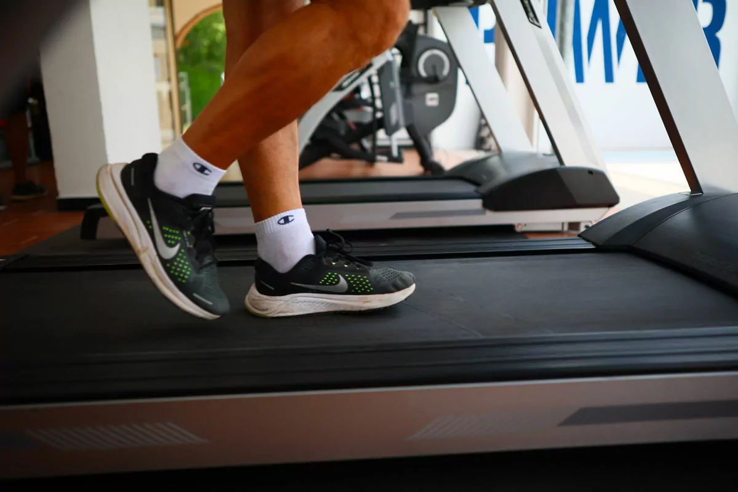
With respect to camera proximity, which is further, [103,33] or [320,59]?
[103,33]

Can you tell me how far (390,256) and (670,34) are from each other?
3.30 ft

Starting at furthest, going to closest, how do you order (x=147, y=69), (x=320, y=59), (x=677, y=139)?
(x=147, y=69)
(x=677, y=139)
(x=320, y=59)

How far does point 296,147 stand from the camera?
45.5 inches

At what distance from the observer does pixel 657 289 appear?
1271 millimetres

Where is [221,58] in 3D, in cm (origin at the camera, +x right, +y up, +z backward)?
(-196, 250, -764)

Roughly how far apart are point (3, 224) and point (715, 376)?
3.10m

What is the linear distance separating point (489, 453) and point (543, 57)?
2.11 meters

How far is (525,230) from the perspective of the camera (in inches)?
106

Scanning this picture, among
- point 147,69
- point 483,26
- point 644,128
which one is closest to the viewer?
point 147,69

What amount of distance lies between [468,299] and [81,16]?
1.01 meters

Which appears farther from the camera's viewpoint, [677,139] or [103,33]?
[103,33]

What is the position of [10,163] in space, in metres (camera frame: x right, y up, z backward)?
(-3.46, 0.80, -5.55)

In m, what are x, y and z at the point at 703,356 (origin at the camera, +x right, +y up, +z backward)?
(0.54, -0.18, -0.93)

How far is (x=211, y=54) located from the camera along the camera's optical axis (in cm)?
770

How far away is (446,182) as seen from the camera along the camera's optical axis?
3.00m

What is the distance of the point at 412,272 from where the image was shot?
146cm

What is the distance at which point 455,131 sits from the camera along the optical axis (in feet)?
24.2

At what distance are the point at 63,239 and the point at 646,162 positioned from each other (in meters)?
4.09

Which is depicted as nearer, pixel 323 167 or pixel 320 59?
pixel 320 59

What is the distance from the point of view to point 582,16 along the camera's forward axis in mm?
3834

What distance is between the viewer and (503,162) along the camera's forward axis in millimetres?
3012

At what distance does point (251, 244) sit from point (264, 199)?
1412 millimetres
